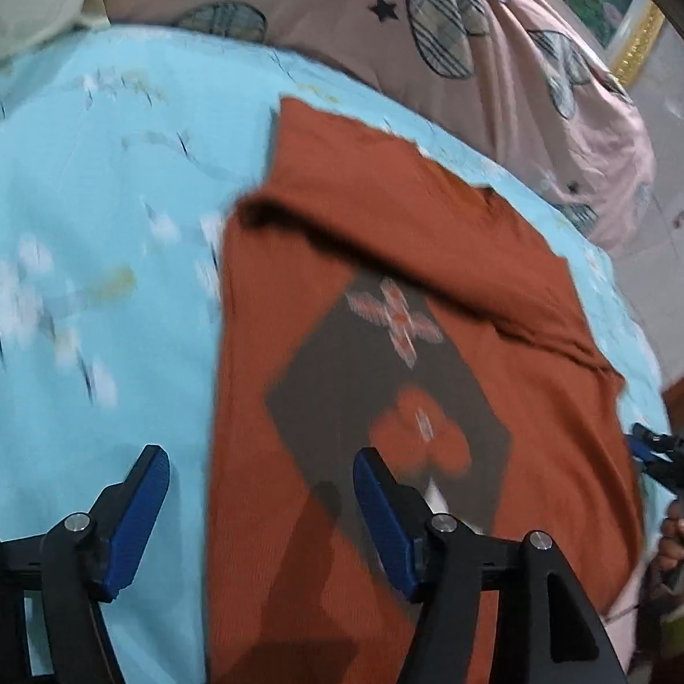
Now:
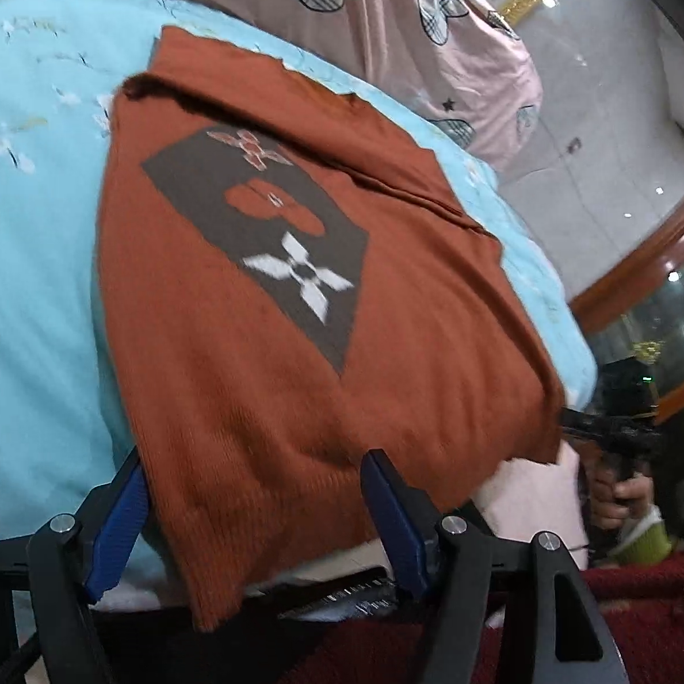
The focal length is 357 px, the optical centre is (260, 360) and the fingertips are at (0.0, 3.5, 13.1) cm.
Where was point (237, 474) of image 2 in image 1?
out of view
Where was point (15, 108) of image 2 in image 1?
[89, 254]
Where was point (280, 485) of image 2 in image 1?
out of view
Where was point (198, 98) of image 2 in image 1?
[333, 235]
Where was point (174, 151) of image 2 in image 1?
[308, 355]
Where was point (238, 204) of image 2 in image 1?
[384, 455]
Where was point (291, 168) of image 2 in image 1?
[442, 346]
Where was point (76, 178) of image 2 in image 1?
[176, 412]
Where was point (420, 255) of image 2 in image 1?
[553, 441]
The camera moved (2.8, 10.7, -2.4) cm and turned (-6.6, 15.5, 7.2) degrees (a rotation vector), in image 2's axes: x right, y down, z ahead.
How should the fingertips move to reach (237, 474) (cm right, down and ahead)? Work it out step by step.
In image 1: out of view, so can't triangulate
Depth by eye ≈ 11.3 cm
Right of the camera = (x - centre x) * depth / focal length = (237 - 260) * 11.3 / 357 = -0.7 cm
Down from the camera = (y - centre y) * depth / focal length = (474 - 360) * 11.3 / 357 = 3.6 cm
Offset = (right, down, depth) - fingertips = (-0.7, 3.6, 11.3) - (0.0, 3.5, 13.1) = (-0.7, 0.1, -1.8) cm
Is that point where the fingertips would close? yes
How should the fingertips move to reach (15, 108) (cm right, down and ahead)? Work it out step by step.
In image 1: (89, 254)
Lens distortion: too large to triangulate
Depth by eye ≈ 15.0 cm
Right of the camera ≈ -16.5 cm
Down from the camera ≈ -17.0 cm
Offset = (right, down, depth) - fingertips = (-16.5, -17.0, 15.0) - (0.0, 3.5, 13.1) = (-16.5, -20.5, 1.9) cm
Is that point where the fingertips would close? no
